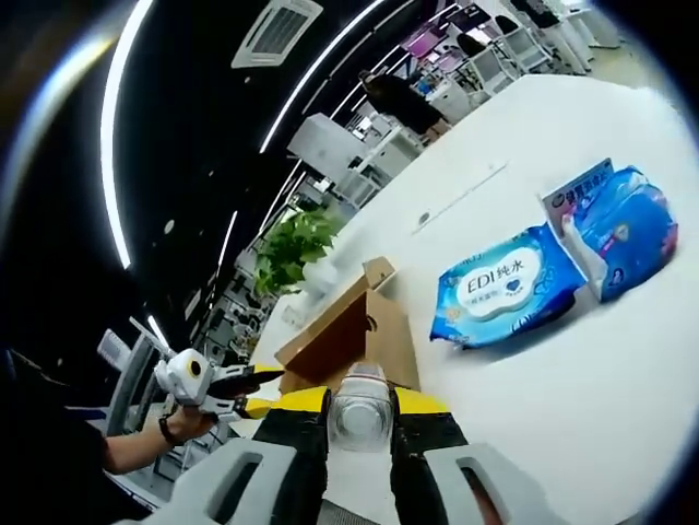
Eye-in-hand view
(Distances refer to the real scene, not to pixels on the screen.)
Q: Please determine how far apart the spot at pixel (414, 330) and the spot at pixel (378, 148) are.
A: Around 127.8 inches
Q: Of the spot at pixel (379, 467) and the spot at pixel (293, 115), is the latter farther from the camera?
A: Yes
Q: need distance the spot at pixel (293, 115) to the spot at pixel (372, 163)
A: Around 109.7 inches
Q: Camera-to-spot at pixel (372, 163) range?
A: Around 117.6 inches
